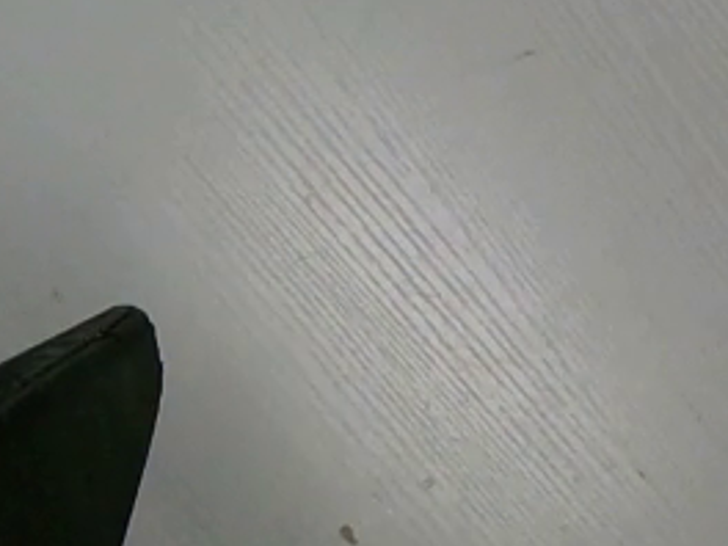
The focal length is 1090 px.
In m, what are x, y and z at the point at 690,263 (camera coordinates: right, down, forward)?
(0.116, -0.003, 0.373)

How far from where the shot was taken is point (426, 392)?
0.35 m

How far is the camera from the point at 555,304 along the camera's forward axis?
0.36 metres

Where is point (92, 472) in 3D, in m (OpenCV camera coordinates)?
(-0.031, 0.023, 0.132)

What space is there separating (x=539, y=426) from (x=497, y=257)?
5.8 centimetres

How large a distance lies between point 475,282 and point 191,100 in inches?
4.26

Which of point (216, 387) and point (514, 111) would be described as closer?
point (216, 387)

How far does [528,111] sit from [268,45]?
0.09 metres

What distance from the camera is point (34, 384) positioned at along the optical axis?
0.387ft

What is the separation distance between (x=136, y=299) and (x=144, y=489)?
57mm

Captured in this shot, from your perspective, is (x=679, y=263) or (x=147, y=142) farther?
(x=679, y=263)

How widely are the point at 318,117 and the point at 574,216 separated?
9.3 centimetres

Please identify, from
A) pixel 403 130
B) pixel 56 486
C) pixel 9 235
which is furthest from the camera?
pixel 403 130

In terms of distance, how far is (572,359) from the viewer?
36.4cm

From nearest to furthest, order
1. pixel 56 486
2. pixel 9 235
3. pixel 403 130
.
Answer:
1. pixel 56 486
2. pixel 9 235
3. pixel 403 130

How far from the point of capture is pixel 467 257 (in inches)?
14.12

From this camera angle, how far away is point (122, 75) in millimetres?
341

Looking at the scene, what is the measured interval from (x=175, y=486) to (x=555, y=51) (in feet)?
0.62

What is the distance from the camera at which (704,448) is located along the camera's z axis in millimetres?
371

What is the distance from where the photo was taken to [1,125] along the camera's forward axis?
0.33 metres

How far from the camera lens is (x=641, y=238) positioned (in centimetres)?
37.0

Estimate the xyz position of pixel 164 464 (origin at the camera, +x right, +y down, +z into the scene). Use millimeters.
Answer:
(-59, 57, 338)
